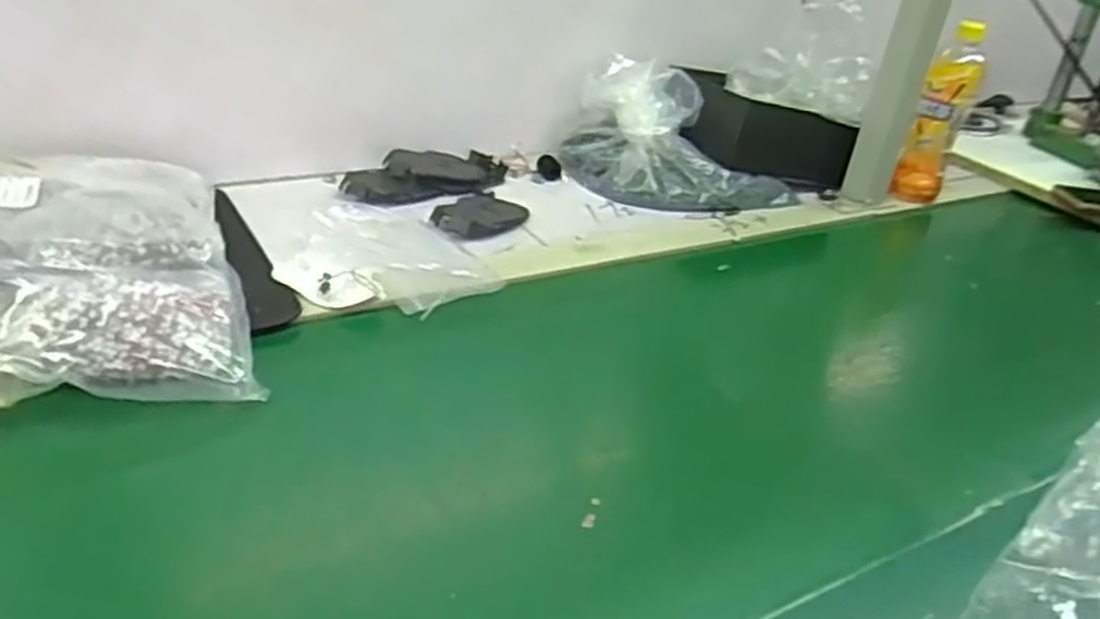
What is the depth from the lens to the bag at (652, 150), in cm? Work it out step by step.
Edge pixels: (580, 109), (797, 202)
Actual size across the view ≈ 28.2 cm
Size in the image = sqrt((797 - 580)^2 + (202 - 109)^2) = 236 px
Focal length ≈ 850 px
Distance from the camera = focal length * actual size / size in the image = 850 * 28.2 / 236 = 101.6 cm
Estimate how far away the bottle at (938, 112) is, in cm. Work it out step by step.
Edge pixels: (974, 20), (913, 202)
Actual size across the view ≈ 23.8 cm
Size in the image = sqrt((974 - 913)^2 + (202 - 20)^2) = 192 px
Distance from the camera = focal length * actual size / size in the image = 850 * 23.8 / 192 = 105.4 cm
